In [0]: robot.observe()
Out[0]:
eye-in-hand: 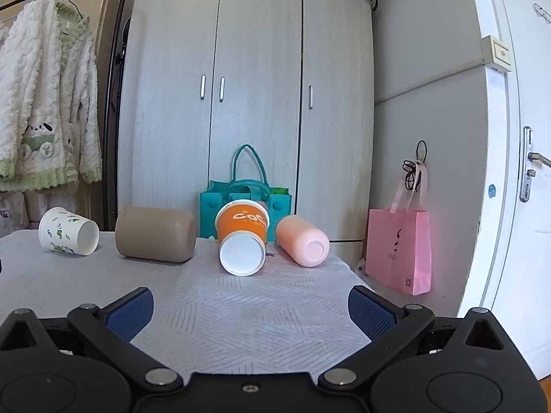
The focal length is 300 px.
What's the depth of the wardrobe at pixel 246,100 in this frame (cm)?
Approximately 108.4 cm.
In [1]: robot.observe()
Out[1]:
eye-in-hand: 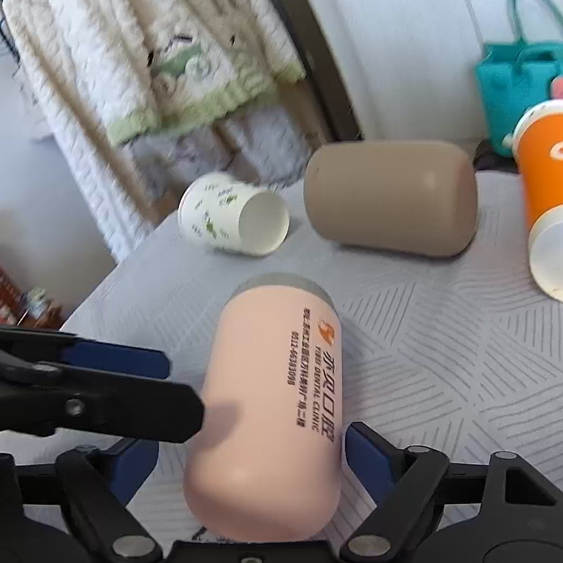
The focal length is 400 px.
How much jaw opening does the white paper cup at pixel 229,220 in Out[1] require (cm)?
Close to 5.8 cm.
